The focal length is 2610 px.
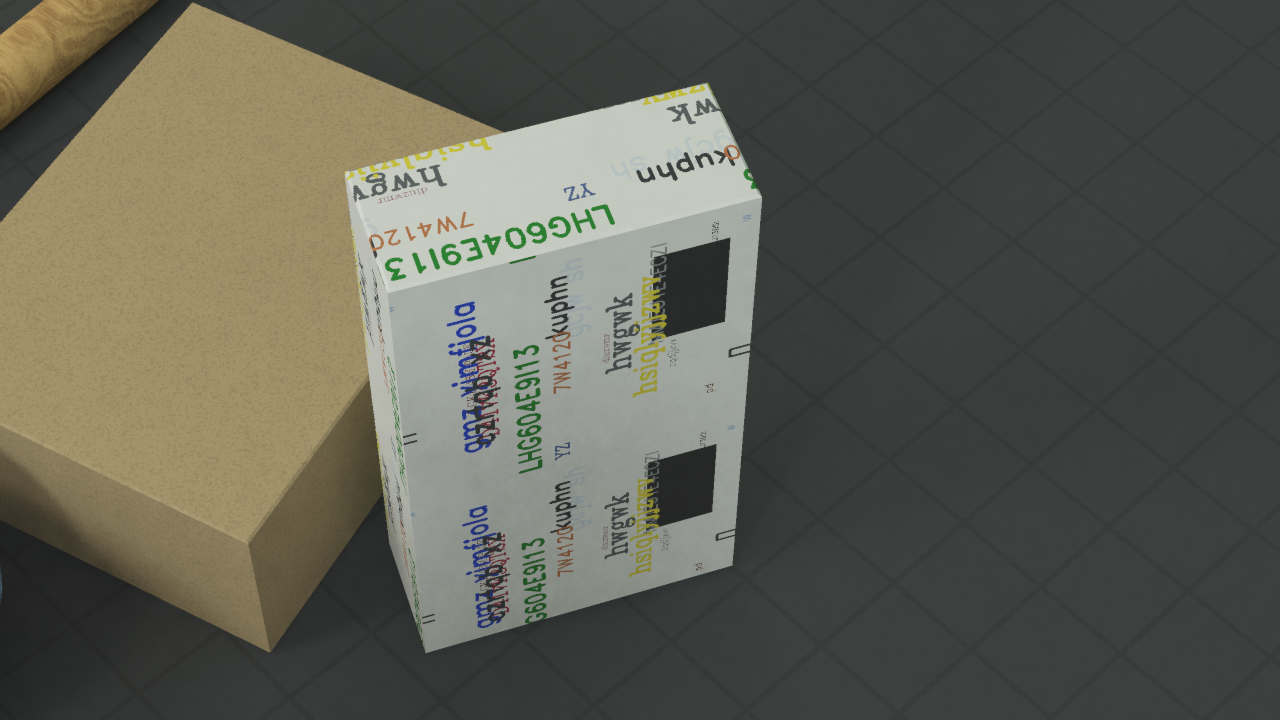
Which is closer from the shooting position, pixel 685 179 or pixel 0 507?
pixel 685 179

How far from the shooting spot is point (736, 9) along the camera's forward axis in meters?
0.924

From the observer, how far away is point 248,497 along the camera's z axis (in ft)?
2.387

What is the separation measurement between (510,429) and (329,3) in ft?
0.931

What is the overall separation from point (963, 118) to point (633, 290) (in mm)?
269

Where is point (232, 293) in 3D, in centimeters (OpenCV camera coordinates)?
(-12.0, -2.0, 76.9)

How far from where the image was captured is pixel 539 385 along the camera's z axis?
679 mm

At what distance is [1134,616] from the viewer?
2.560 feet

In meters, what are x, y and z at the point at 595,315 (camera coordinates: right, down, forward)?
(-0.011, -0.011, 0.663)

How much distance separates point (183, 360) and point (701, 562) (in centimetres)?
16.4

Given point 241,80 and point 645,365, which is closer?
point 645,365

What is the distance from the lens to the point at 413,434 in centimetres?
67.8

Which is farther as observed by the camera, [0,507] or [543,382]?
[0,507]

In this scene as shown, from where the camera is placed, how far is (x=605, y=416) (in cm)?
70.1

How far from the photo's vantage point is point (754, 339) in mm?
839

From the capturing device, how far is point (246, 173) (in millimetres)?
796

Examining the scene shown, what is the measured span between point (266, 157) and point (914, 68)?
240 millimetres
